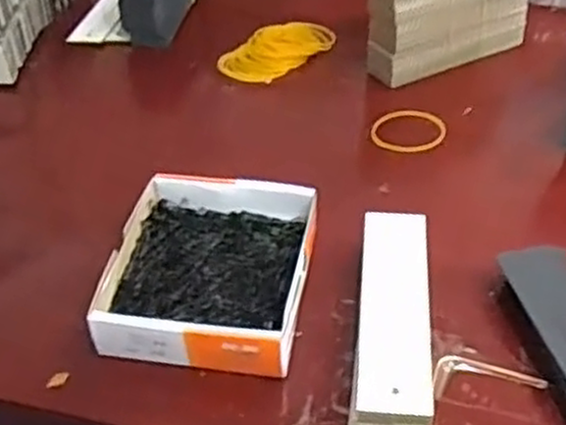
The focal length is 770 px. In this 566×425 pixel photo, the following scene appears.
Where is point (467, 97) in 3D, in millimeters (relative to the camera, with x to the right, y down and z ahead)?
(148, -93, 614)

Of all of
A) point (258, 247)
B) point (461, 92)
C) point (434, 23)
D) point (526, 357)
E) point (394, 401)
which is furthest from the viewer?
point (461, 92)

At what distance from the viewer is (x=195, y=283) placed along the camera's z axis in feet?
1.351

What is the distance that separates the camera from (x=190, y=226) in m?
0.438

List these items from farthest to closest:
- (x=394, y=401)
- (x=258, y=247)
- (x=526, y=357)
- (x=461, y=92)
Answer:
(x=461, y=92)
(x=258, y=247)
(x=526, y=357)
(x=394, y=401)

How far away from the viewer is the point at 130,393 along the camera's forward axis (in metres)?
0.377

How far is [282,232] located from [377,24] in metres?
0.199

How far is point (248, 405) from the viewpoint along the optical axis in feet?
1.216

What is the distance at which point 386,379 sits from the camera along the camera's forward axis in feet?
1.128

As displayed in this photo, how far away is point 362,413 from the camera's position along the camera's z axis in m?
0.341

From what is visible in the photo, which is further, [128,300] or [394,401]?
[128,300]

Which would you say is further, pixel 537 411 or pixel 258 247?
pixel 258 247

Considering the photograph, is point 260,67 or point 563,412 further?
point 260,67

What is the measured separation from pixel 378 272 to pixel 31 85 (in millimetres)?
363

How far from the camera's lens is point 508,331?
0.398 m

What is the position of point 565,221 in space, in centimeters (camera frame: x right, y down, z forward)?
(19.5, 0.6, 53.0)

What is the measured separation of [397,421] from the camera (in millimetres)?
339

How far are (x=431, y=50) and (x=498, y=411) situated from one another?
0.950ft

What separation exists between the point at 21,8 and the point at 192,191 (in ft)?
0.843

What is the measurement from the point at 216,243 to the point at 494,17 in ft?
0.980

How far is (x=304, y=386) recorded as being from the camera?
0.378 m

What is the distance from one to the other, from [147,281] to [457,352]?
0.164 meters

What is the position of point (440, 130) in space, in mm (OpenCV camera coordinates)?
(110, -57, 529)
